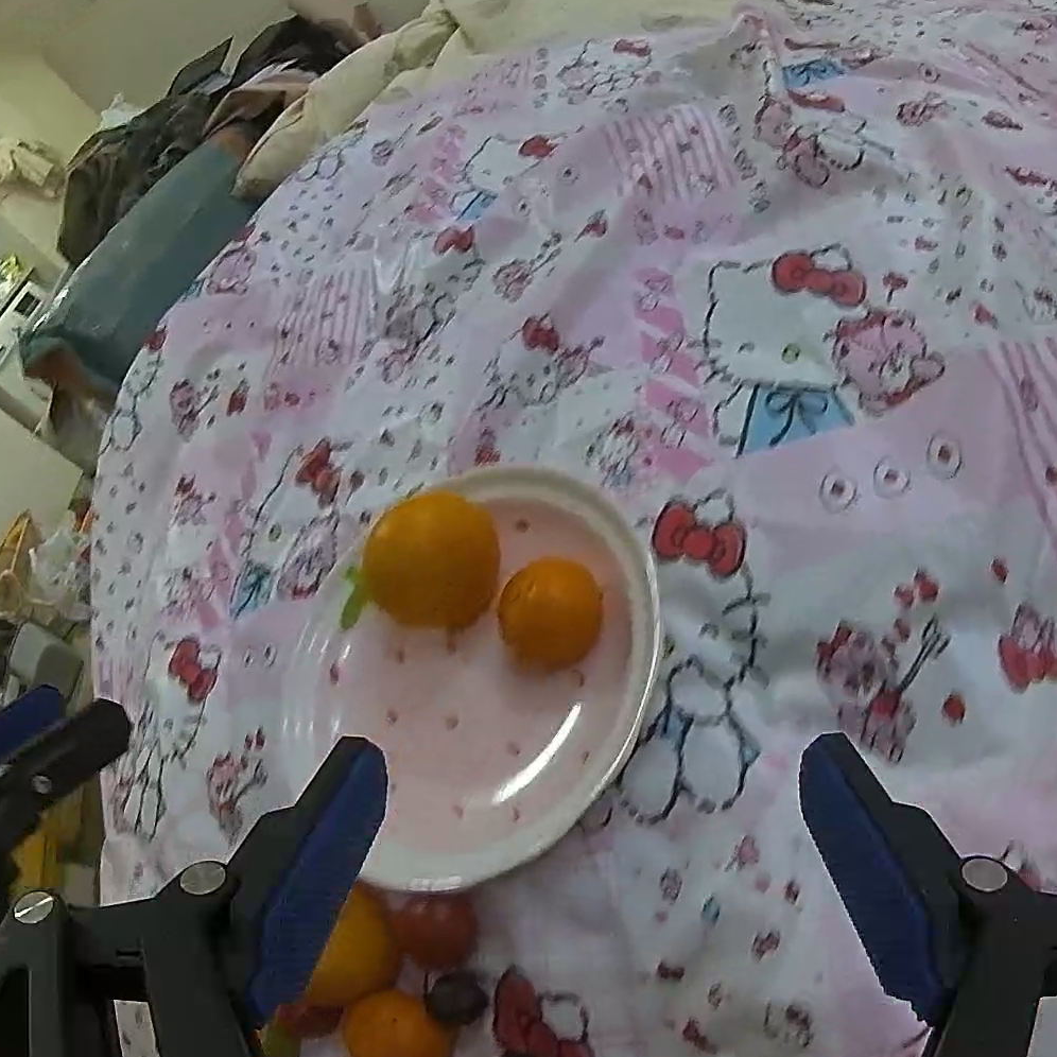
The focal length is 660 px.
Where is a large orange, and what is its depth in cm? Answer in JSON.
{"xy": [433, 550], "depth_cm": 27.7}
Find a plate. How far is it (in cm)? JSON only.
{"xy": [498, 750], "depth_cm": 27.0}
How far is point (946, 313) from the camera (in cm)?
24.0
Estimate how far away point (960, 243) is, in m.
0.242
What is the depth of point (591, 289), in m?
0.362
